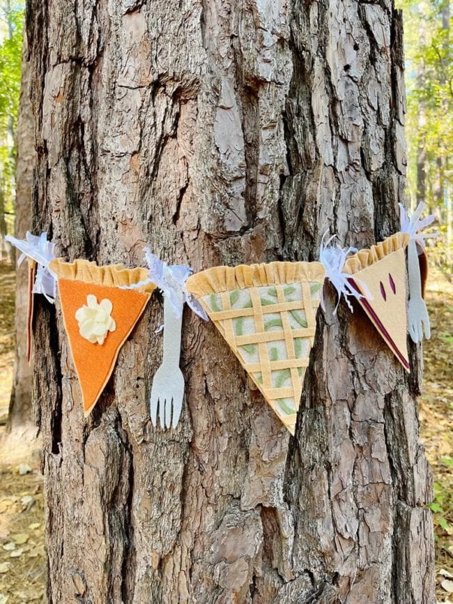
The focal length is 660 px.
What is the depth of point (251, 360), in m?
0.59
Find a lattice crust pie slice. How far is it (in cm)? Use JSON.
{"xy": [266, 322], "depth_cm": 59.4}
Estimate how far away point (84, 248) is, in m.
0.65
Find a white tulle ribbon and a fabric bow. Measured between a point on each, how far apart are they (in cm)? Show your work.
White tulle ribbon: pixel (171, 284), depth ≈ 60.3 cm
Fabric bow: pixel (336, 274), depth ≈ 62.4 cm
Gap across the image ≈ 15.6 cm
Depth gap = 62.4 - 60.3 = 2.1 cm
Total distance = √(gap across the image² + depth gap²) = √(15.6² + 2.1²) = 15.7 cm
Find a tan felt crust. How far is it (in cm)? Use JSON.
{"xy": [253, 276], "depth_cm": 58.8}
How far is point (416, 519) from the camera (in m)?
0.69
